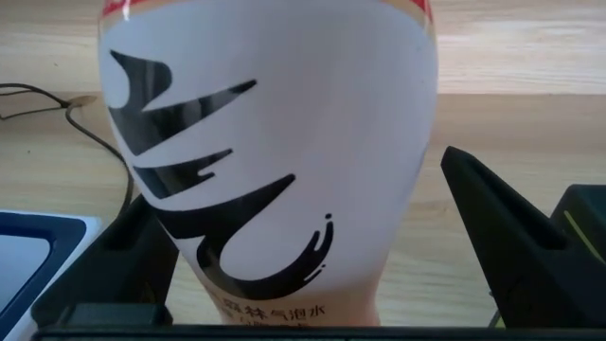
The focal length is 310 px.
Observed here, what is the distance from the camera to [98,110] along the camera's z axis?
1.378 feet

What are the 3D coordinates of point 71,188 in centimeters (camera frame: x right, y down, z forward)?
(-21.1, 1.7, 28.1)

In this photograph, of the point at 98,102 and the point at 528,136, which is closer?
the point at 528,136

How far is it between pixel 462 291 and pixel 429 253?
0.098 ft

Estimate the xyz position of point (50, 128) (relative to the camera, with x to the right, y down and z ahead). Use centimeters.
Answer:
(-31.2, -5.1, 38.1)

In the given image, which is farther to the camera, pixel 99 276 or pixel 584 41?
pixel 584 41

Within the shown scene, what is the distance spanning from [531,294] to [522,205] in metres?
0.025

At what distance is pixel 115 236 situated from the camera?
78 mm

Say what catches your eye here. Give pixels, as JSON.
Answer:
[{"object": "bottle", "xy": [275, 162]}]

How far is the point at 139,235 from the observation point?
0.264ft

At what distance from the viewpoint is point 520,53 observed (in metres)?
0.343

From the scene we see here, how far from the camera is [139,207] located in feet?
0.287

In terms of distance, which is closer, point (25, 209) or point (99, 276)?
point (99, 276)

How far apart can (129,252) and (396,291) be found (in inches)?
6.15

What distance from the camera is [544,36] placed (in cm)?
32.9

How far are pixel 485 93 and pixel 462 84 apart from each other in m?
0.031

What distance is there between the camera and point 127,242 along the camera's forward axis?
0.258ft

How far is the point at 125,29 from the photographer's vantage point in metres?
0.046
